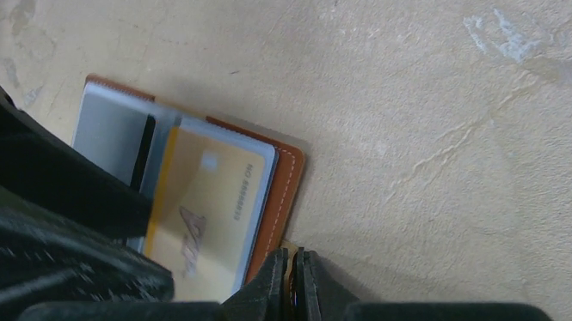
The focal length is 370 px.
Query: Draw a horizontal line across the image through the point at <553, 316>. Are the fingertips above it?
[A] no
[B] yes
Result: B
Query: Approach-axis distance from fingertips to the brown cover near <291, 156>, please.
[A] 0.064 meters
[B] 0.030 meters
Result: B
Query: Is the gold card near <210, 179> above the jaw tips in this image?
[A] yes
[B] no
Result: A
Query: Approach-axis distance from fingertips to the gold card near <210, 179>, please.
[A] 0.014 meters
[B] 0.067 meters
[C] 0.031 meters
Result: C
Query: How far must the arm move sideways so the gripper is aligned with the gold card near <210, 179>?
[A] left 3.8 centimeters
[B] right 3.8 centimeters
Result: A
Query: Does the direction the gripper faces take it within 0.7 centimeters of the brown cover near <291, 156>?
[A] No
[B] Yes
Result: A
